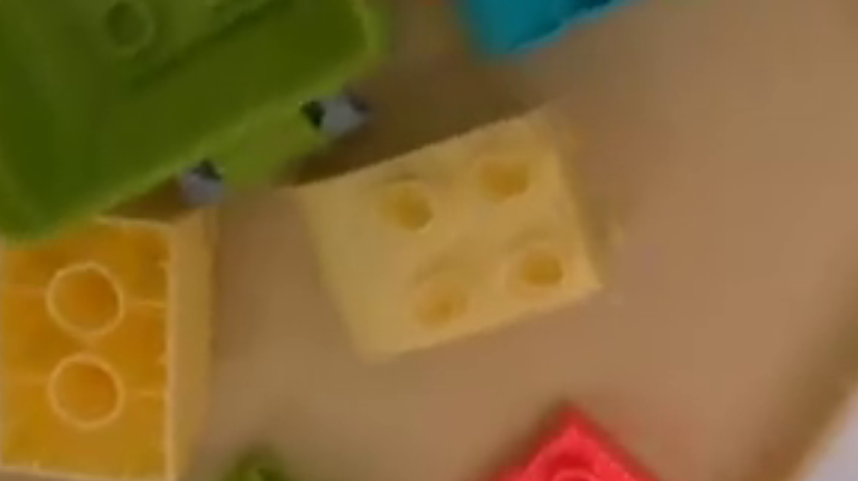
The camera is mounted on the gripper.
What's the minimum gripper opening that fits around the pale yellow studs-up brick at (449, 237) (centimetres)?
The physical width of the pale yellow studs-up brick at (449, 237) comes out to 3.3 cm.
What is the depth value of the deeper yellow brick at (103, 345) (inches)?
Along the camera's viewing axis, the deeper yellow brick at (103, 345) is 7.8 in out.
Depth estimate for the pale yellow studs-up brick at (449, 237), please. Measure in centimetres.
In this image, the depth of the pale yellow studs-up brick at (449, 237) is roughly 19.1 cm.
